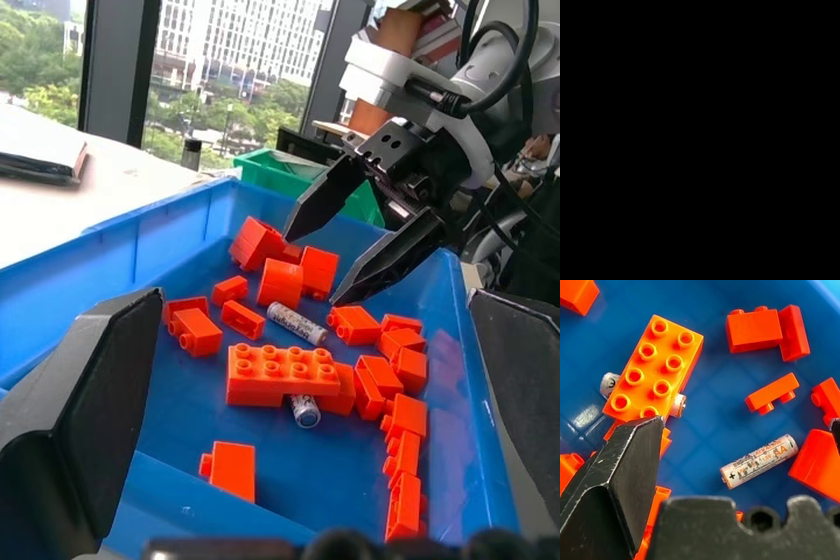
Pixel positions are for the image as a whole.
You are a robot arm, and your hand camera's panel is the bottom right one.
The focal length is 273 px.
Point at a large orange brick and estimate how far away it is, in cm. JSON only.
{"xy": [654, 368], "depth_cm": 14.3}
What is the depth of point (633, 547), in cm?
6.9
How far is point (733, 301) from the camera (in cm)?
17.1
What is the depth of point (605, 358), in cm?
16.2
